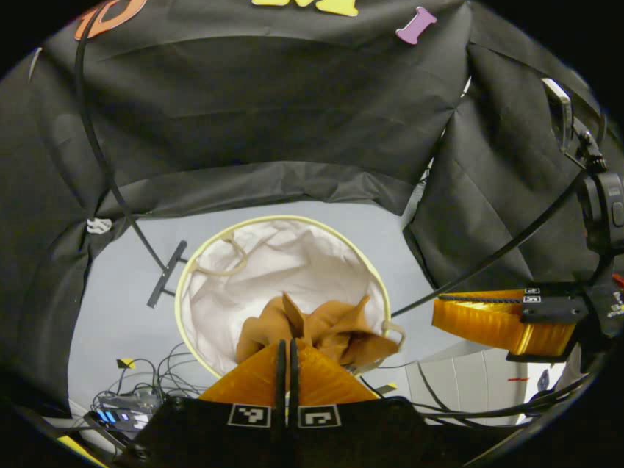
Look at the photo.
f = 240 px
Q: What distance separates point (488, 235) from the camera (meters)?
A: I'd estimate 0.667 meters.
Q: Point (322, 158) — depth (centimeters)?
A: About 93.7 centimeters.
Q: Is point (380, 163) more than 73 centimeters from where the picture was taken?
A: Yes
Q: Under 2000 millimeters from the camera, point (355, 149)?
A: Yes
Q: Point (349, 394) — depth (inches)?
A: It's about 3.1 inches away.
